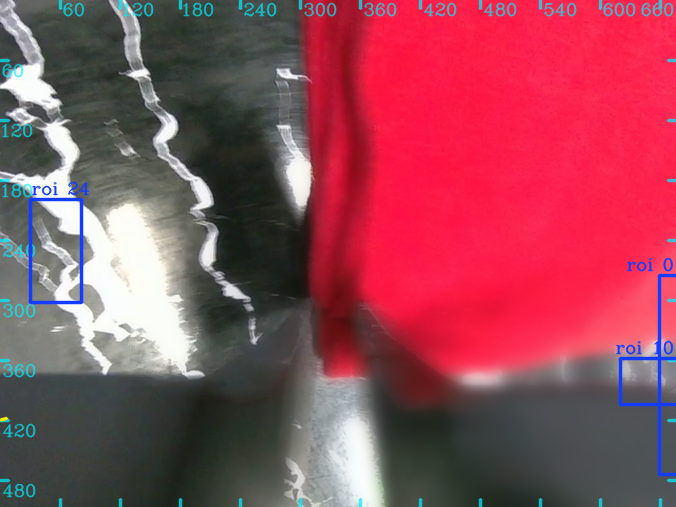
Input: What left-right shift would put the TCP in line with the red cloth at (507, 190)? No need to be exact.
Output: Right 62 mm
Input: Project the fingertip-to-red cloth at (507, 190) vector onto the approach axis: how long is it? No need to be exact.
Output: 32 mm
